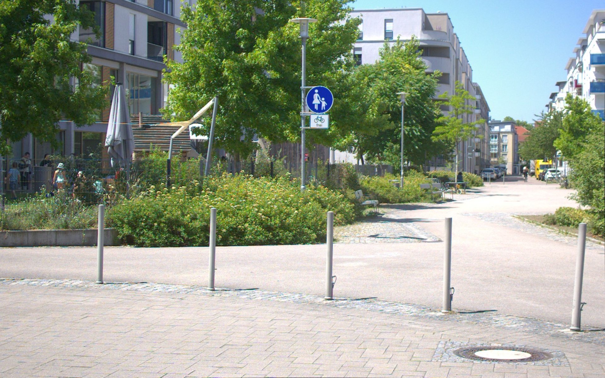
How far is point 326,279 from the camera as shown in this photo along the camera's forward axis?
546 inches

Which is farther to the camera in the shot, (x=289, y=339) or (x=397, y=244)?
(x=397, y=244)

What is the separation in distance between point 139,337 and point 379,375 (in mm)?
2605

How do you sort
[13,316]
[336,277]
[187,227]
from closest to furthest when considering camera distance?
1. [13,316]
2. [336,277]
3. [187,227]

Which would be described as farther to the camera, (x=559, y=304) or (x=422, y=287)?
(x=422, y=287)

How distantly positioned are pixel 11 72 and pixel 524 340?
14.5 m

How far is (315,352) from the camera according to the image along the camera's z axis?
8.79m

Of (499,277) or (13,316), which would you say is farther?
(499,277)

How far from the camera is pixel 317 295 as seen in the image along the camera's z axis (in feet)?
41.1

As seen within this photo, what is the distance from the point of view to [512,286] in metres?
13.6

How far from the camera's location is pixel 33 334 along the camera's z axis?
9.69m

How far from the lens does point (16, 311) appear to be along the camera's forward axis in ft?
36.0

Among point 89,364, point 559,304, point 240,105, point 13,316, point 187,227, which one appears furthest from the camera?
point 240,105

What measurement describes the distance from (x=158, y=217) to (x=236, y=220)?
5.09 ft

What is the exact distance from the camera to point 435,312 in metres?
11.1

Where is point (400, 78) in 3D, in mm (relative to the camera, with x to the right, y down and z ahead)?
(6110, -6460, 66034)

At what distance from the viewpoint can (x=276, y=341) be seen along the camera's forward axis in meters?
9.36

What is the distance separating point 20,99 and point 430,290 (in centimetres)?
1262

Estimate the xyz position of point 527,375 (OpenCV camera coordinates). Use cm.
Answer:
(165, 137, 784)

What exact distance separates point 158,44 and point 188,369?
5380 centimetres

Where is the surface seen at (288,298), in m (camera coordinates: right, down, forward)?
(-0.14, 1.28, 12.24)

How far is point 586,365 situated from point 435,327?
2032 millimetres

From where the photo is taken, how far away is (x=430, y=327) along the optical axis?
1028 centimetres
